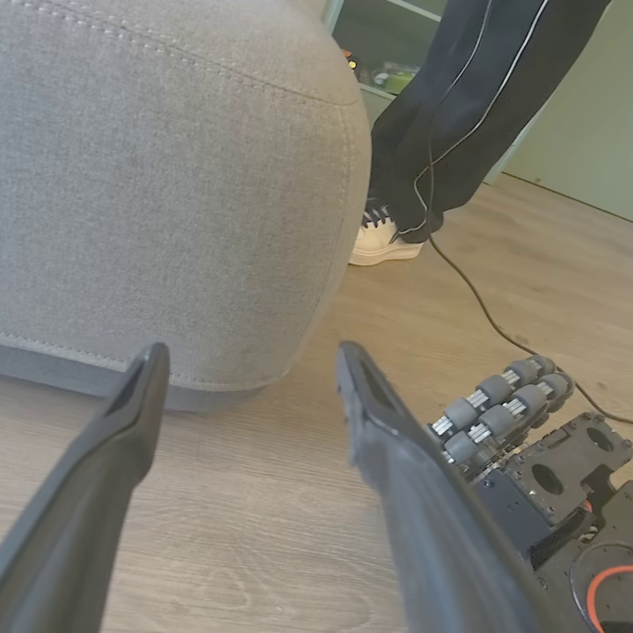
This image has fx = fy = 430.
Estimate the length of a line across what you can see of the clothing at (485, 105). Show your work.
Real span ≈ 20.6 cm
Edge pixels: (424, 63), (520, 130)
Span in the image = √((520 - 424)² + (130 - 63)²) = 117 px
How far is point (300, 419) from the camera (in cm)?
50.4
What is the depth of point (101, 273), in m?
0.272
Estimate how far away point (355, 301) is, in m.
0.758
